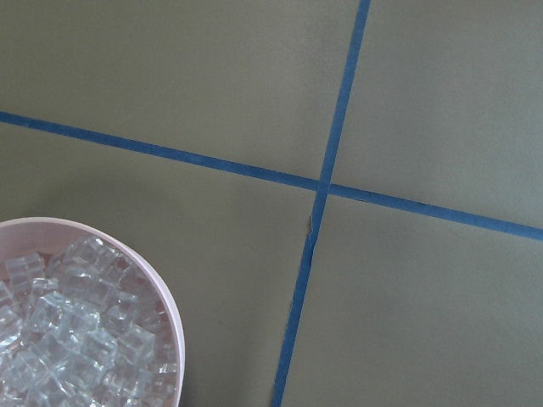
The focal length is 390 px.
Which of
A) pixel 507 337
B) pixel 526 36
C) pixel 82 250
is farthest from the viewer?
pixel 526 36

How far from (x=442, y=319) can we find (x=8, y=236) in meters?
0.35

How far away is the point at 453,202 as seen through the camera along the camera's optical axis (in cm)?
35.2

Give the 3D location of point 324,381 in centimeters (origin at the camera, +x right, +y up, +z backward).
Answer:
(4.5, -15.7, -34.2)

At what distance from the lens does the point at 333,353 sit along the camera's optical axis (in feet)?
1.13

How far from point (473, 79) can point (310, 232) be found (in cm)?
20.7

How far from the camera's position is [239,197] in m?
0.36

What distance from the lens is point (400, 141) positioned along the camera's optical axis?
0.36m

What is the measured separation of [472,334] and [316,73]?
273mm

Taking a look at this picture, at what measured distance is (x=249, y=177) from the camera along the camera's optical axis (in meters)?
0.36

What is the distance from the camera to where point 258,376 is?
345mm

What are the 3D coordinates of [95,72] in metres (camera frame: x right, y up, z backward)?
(-0.172, 0.126, -0.381)

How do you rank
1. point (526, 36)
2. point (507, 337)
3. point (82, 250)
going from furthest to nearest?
point (526, 36)
point (507, 337)
point (82, 250)

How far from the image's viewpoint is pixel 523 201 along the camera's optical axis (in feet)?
1.15

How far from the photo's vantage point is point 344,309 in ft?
1.14

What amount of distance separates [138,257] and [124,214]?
0.343 feet

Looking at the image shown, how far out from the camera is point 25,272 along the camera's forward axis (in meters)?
0.32

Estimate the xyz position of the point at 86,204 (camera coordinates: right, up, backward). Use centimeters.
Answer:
(-17.5, -0.2, -36.8)

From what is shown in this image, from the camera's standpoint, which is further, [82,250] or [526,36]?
[526,36]

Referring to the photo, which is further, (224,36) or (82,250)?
(224,36)

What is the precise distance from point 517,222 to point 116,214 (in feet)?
1.19

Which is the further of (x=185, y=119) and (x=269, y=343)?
(x=185, y=119)

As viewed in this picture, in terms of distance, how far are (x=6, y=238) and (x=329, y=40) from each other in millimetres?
320
